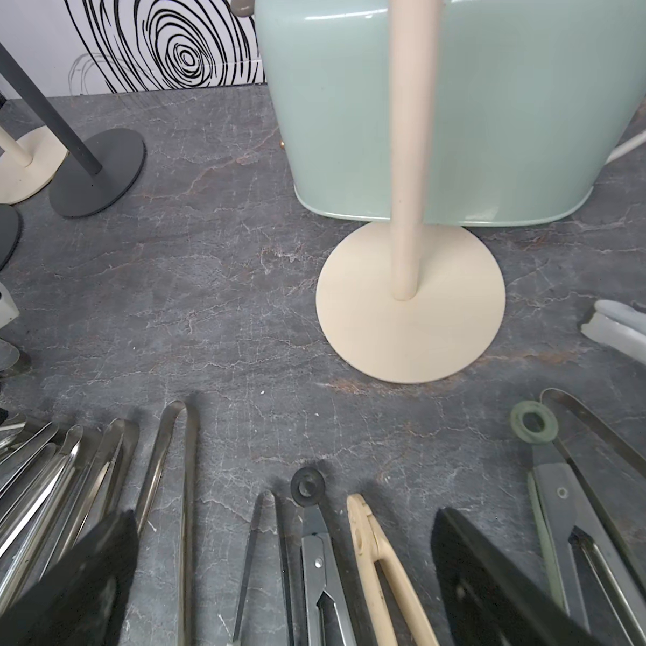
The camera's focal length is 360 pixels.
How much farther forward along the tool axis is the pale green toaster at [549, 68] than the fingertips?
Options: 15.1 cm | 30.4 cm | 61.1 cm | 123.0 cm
15.1 cm
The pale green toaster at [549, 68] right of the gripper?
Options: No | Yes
Yes
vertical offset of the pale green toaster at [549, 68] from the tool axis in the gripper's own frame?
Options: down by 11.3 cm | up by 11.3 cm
up by 11.3 cm
